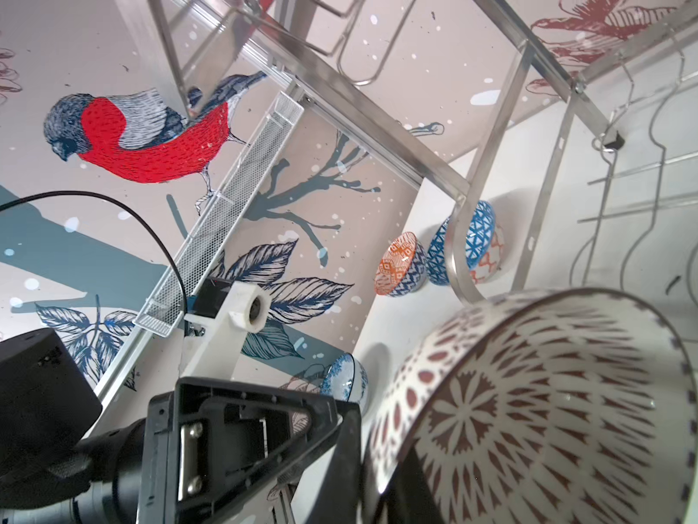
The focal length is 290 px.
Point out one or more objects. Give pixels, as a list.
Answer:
- red-orange bowl (398,265)

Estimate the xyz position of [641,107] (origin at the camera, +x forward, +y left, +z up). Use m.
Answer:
(0.278, -0.306, 0.152)

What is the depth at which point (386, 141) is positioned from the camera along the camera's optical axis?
20.2 cm

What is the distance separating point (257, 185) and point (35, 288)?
38.2 cm

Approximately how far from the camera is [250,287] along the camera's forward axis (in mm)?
233

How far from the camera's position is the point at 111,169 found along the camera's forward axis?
22.40 inches

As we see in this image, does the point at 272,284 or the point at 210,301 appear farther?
the point at 272,284

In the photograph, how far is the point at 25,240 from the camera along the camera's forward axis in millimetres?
526

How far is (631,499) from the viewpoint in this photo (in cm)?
9.8

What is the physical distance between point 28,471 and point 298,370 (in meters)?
0.50

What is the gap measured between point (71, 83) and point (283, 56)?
24.05 inches

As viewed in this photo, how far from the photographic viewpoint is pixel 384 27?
49.3 cm

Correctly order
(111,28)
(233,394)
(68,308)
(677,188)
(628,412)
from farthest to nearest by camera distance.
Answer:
(111,28) → (68,308) → (677,188) → (233,394) → (628,412)

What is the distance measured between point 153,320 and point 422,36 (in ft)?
2.09

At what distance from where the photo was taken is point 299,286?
66.5 cm

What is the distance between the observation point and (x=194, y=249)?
56.2 centimetres

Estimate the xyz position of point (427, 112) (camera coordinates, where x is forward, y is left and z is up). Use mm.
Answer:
(600, -167, 293)

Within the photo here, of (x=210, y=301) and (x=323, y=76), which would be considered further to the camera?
(x=210, y=301)
